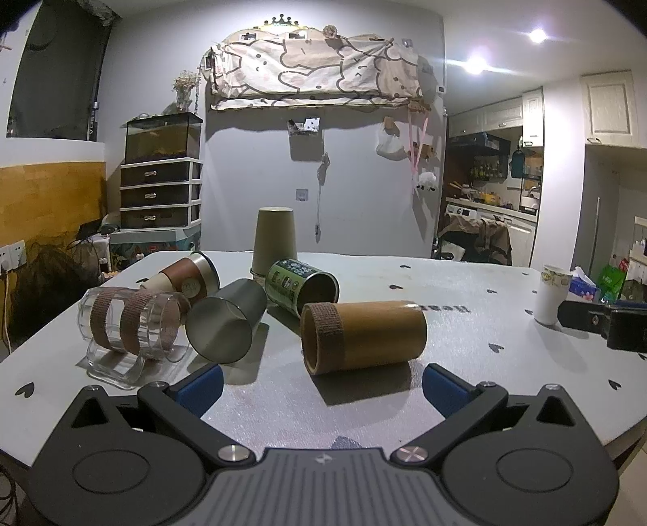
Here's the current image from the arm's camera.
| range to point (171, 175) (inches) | 39.1 |
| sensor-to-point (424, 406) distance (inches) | 10.1 |
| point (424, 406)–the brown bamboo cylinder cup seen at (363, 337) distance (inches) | 3.5 |
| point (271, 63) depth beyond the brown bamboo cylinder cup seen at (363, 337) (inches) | 28.9 |
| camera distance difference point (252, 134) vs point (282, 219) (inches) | 28.1 |
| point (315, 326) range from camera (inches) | 10.6 |
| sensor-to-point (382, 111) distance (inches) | 45.3 |
